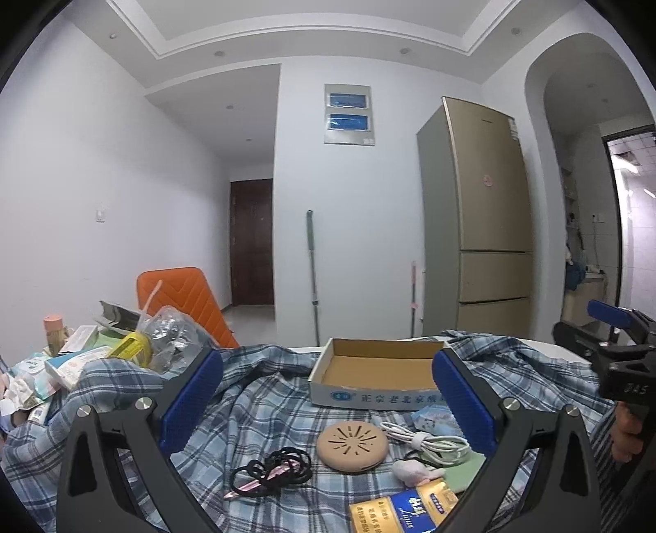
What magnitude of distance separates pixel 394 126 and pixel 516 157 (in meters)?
0.843

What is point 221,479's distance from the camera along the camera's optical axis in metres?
0.165

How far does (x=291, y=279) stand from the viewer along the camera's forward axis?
1.539 m

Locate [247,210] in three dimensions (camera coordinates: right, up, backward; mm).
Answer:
(-1383, 1132, -4078)

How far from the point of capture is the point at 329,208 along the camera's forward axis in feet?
4.960

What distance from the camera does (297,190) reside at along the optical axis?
4.901 ft

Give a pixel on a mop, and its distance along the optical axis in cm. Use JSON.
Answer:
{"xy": [313, 276], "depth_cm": 153.8}

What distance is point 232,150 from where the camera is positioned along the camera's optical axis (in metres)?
3.258

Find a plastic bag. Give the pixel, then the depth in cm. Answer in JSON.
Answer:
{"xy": [168, 336], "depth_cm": 28.1}

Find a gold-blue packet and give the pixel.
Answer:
(406, 508)

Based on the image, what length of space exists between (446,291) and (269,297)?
3375mm

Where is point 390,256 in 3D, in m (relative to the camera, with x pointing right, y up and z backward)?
(0.393, 0.128, -1.549)

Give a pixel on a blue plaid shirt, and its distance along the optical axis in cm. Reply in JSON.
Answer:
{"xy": [254, 413], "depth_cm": 29.9}

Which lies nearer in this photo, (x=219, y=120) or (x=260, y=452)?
(x=260, y=452)

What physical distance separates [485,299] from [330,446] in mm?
1160

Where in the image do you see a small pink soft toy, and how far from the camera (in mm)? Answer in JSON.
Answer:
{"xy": [412, 472], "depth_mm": 162}

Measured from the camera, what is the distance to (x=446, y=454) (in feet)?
0.667

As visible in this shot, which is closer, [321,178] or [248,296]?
[321,178]

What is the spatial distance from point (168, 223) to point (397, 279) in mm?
2285

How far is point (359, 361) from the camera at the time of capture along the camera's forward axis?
480 mm

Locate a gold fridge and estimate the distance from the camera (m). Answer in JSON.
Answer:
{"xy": [475, 230], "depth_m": 1.044}

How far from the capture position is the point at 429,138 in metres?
1.252

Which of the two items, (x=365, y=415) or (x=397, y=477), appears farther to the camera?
(x=365, y=415)
